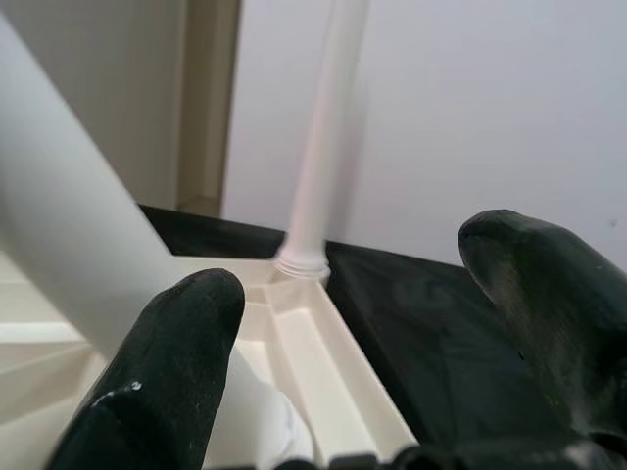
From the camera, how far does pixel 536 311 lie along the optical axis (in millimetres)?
72

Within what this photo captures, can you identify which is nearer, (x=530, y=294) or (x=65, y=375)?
(x=530, y=294)

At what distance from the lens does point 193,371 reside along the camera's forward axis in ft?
0.23

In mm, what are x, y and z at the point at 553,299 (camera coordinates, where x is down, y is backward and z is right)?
(11, -68, 41)

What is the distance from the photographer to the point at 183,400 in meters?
0.07

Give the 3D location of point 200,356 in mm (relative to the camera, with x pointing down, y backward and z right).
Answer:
(23, -72, -21)

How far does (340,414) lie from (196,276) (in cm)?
21.1

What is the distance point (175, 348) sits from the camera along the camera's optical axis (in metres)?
0.07

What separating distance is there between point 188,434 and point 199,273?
36 millimetres

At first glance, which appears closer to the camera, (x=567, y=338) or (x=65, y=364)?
(x=567, y=338)

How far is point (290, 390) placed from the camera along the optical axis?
0.28 metres

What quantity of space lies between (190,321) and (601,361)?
0.223 feet

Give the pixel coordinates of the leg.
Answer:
(70, 236)

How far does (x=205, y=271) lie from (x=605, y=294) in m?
0.08

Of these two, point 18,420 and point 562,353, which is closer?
point 562,353

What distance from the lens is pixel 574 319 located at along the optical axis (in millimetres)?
63

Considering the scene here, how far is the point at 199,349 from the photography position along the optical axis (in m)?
0.07

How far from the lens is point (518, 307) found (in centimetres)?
7.7
